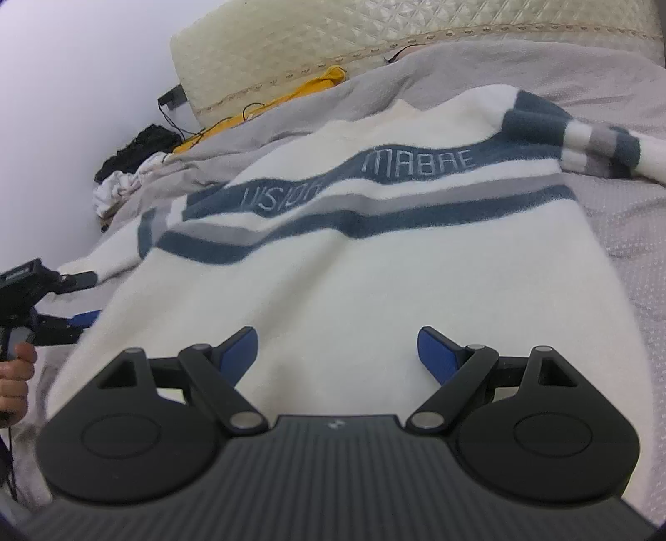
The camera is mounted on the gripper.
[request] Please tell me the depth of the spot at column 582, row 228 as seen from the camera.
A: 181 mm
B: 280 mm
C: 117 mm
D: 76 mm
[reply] A
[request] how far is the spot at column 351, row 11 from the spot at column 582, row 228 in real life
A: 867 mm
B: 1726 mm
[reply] A
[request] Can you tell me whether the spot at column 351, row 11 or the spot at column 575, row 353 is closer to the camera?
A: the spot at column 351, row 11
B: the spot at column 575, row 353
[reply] B
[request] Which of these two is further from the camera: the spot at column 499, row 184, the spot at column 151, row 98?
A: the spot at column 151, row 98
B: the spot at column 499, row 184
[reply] A
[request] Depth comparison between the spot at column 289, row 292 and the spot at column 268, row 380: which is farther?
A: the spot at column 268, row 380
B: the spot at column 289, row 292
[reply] B
